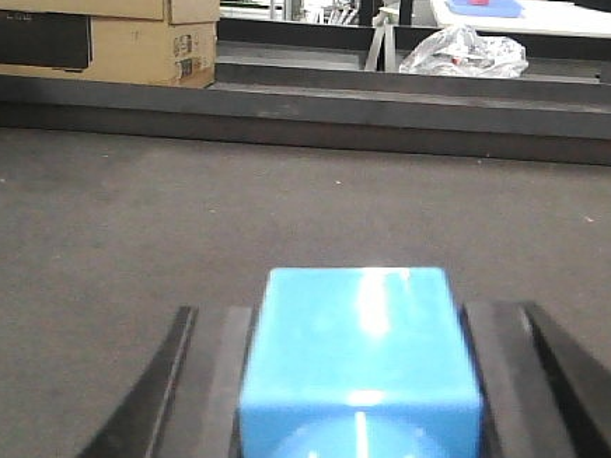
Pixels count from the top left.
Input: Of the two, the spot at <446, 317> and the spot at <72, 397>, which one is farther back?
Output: the spot at <72, 397>
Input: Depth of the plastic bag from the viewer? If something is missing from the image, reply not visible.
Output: about 59 inches
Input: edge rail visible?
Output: yes
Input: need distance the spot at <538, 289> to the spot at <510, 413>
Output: about 23 inches
